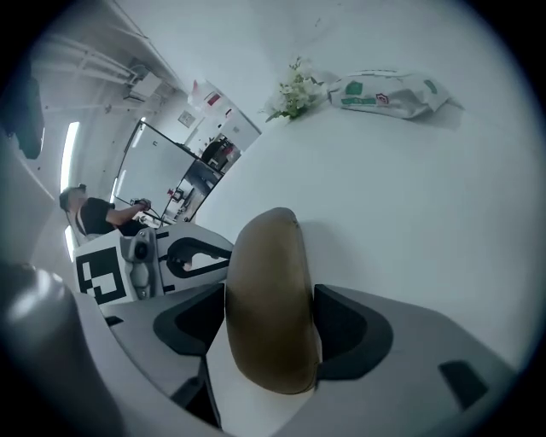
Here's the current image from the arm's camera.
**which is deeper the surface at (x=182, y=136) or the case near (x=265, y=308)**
the surface at (x=182, y=136)

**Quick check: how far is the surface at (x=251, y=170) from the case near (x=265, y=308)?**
30.1 cm

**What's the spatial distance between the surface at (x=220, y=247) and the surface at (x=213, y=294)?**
6.5 cm

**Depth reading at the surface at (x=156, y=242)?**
11.7 cm

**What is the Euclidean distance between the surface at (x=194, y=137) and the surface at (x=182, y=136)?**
56.9 cm

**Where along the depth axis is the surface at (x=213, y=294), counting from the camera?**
8.7 cm

